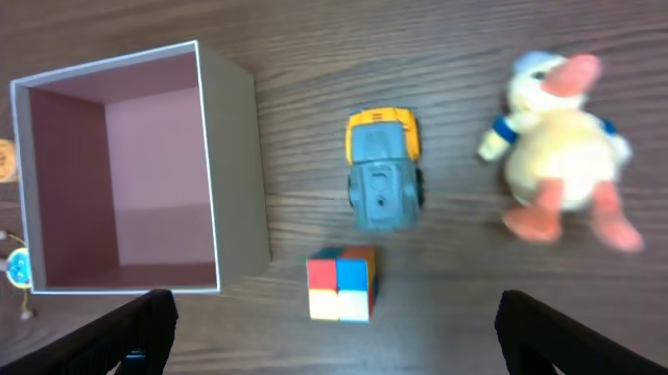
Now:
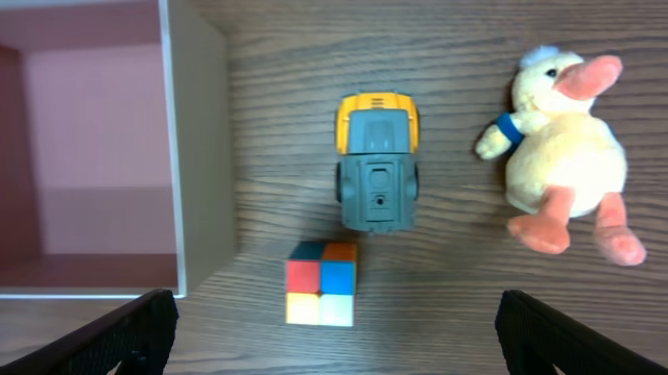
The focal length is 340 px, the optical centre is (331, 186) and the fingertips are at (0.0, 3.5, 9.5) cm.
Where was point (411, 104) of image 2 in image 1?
[410, 116]
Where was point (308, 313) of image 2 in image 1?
[328, 308]
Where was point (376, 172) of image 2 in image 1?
[376, 177]
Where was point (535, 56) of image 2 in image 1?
[525, 62]
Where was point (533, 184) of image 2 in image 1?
[526, 179]
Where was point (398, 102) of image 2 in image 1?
[395, 115]
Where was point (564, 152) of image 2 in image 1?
[552, 146]
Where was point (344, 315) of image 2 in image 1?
[361, 310]
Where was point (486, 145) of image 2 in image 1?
[485, 147]
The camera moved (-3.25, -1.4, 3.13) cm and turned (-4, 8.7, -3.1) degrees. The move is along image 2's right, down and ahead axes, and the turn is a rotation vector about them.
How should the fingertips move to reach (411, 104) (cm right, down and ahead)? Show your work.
In image 1: (410, 116)
Lens distortion: small
Corrected for the turn = (410, 116) rotated by (4, -8.7, 3.1) degrees = (362, 96)
Disparity in x = 362 - 411 = -49 px
Pixels from centre = 362 - 331 = 31 px
Depth = (focal length * move right - pixels from centre * move ahead) / disparity = (340 * (-3.25) - 31 * 3.13) / (-49) = (-1105 - 97.03) / (-49) = -1202.03 / (-49) = 24.5 cm
Right of the camera = (x - centre x) * depth / focal length = (411 - 331) * 24.5 / 340 = 5.8 cm
Down from the camera = (y - centre y) * depth / focal length = (104 - 186) * 24.5 / 340 = -5.9 cm
Offset = (right, down, depth) - fingertips = (5.8, -5.9, 24.5) - (0.0, 3.5, 9.5) = (5.8, -9.4, 15.0) cm
Between the fingers? no
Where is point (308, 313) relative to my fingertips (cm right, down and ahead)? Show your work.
In image 1: (328, 308)
Lens distortion: small
Corrected for the turn = (328, 308) rotated by (4, -8.7, 3.1) degrees = (271, 282)
Disparity in x = 271 - 308 = -37 px
Pixels from centre = 271 - 331 = -60 px
Depth = (focal length * move right - pixels from centre * move ahead) / disparity = (340 * (-3.25) - (-60) * 3.13) / (-37) = (-1105 - (-187.8)) / (-37) = -917.2 / (-37) = 24.8 cm
Right of the camera = (x - centre x) * depth / focal length = (308 - 331) * 24.8 / 340 = -1.7 cm
Down from the camera = (y - centre y) * depth / focal length = (313 - 186) * 24.8 / 340 = 9.3 cm
Offset = (right, down, depth) - fingertips = (-1.7, 9.3, 24.8) - (0.0, 3.5, 9.5) = (-1.7, 5.8, 15.3) cm
Between the fingers? no
